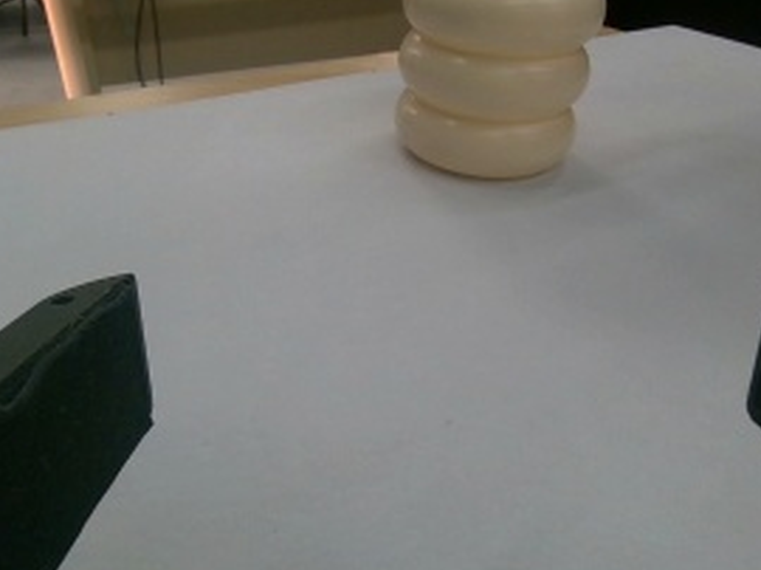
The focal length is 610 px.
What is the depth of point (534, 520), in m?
0.17
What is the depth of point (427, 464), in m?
0.18
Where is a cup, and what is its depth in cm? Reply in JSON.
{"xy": [500, 69], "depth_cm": 29.7}
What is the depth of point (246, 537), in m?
0.16
